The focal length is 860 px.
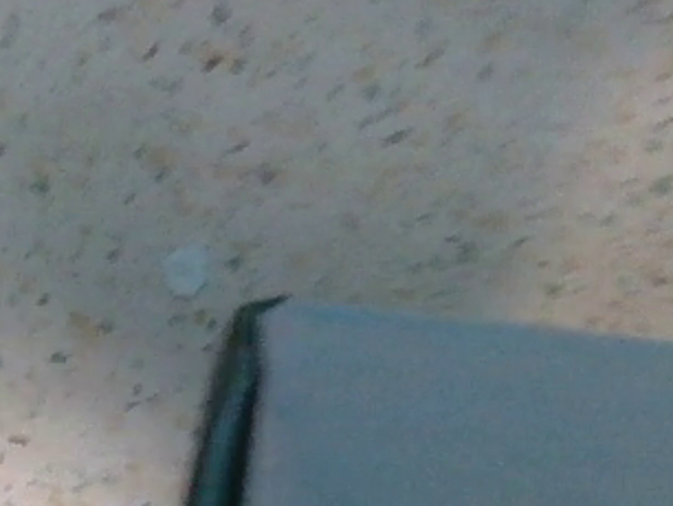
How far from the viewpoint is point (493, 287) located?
0.491ft

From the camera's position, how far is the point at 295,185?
0.14 meters

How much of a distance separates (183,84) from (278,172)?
20mm

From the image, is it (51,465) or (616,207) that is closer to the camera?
(51,465)

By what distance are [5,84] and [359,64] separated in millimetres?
55

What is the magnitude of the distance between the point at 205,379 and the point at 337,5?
62 mm

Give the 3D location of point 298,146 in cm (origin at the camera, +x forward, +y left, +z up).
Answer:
(13.8, 0.6, 1.7)

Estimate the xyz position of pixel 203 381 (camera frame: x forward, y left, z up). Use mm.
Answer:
(138, 22, -21)

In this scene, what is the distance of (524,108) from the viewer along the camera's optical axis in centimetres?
14.8

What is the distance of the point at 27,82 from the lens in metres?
0.13

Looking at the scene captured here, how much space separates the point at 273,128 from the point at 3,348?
0.06 m

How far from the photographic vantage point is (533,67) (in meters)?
0.15

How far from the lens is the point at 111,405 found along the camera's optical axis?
0.440 feet

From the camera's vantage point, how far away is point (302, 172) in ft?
0.46

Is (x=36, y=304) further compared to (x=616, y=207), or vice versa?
(x=616, y=207)

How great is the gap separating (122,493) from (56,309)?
0.107 feet

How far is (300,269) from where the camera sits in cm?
14.0

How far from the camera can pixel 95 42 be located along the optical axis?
0.13 meters

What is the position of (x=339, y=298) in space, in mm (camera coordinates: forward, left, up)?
(142, 0, -8)

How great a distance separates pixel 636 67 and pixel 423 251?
4.7 centimetres
